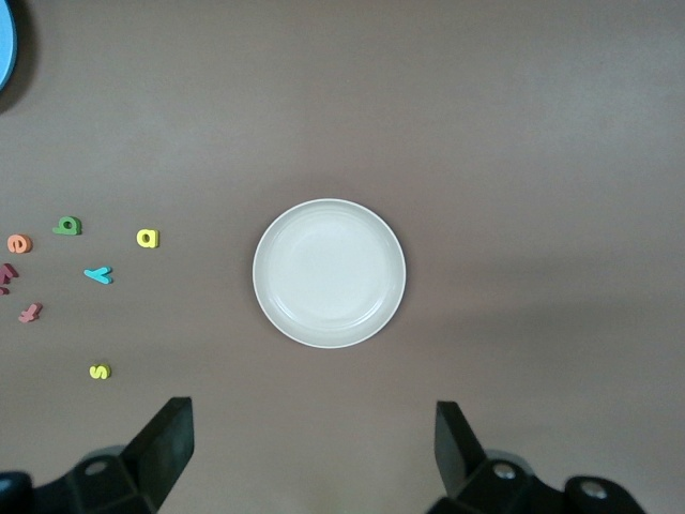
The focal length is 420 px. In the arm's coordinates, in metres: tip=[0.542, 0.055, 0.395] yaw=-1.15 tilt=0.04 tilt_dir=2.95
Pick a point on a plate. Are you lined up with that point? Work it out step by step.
Plate: pixel (329, 270)
Going straight down, the gripper lands at: (341, 258)
Offset right in the picture: about -0.017 m
Offset up in the picture: about -0.016 m
Picture right, in the arm's axes = (cos(yaw), sin(yaw)) = (cos(-1.15), sin(-1.15)) = (0.408, -0.913)
Picture up, in the arm's axes = (-sin(yaw), cos(yaw)) = (0.913, 0.408)
Move = offset right * picture right + offset up * picture up = -0.017 * (0.408, -0.913) + (-0.016) * (0.913, 0.408) = (-0.022, 0.009) m
Target = tip + move = (0.542, 0.055) + (-0.022, 0.009) = (0.520, 0.064) m
Length of the move = sqrt((-0.022)^2 + 0.009^2) = 0.024 m
Lined up (within 0.02 m)? 0.024 >= 0.02, so no
